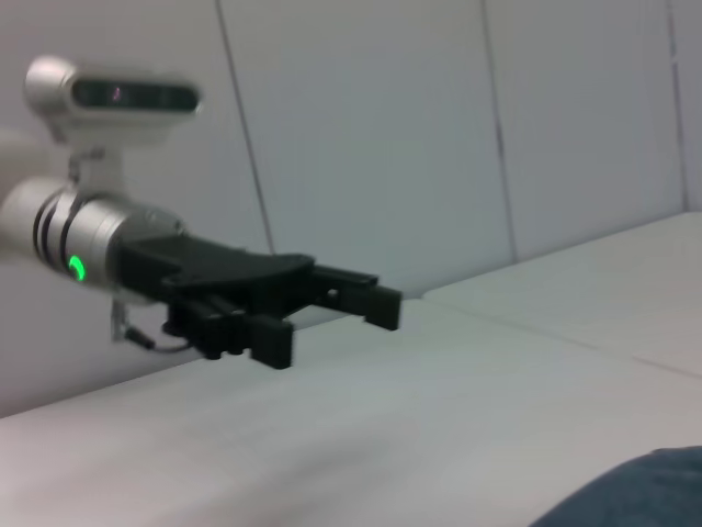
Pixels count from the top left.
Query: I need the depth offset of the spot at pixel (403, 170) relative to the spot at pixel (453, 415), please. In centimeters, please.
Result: 36.3
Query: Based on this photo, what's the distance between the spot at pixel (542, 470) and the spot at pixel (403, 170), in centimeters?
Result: 54.7
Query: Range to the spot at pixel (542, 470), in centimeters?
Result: 45.8
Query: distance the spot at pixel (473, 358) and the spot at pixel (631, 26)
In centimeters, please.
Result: 69.0
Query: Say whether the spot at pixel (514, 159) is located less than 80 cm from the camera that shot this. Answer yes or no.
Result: No.
